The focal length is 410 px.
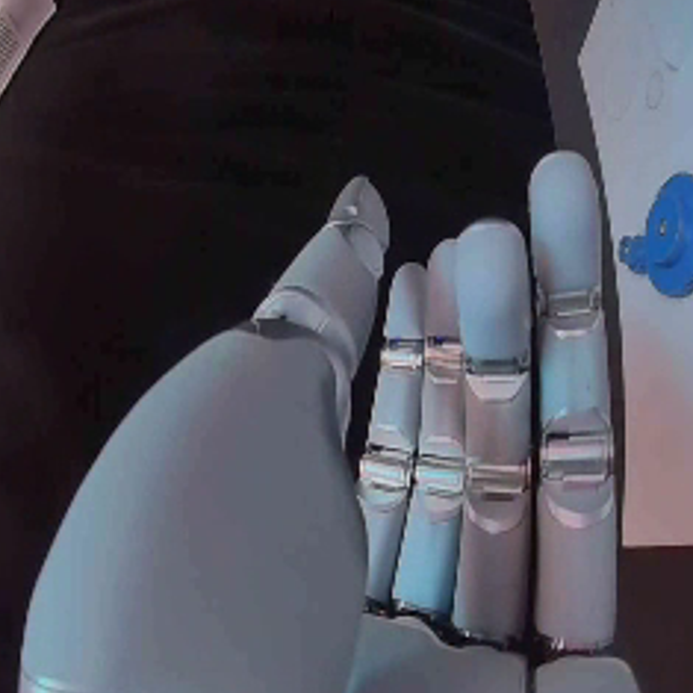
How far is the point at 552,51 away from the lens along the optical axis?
0.407 m

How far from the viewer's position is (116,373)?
700mm

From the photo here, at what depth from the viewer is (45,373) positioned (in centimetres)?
70.1

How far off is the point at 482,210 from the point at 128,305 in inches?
28.78

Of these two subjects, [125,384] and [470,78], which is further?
[470,78]

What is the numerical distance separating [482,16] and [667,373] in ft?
3.688

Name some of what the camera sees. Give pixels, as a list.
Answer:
- gear (667, 234)

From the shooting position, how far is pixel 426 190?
0.807 metres

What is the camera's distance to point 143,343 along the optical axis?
0.716 m

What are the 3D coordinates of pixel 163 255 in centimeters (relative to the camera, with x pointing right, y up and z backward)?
(-37.7, 15.7, -77.4)

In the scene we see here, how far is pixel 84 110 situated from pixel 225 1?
499mm

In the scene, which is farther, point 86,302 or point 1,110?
point 1,110

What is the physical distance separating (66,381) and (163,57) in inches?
30.76

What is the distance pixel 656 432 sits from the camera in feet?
0.686

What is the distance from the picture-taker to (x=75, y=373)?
0.701 metres

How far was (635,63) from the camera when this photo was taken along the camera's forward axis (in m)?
0.239

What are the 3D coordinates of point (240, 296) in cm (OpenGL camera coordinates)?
(-20.0, 7.8, -74.0)
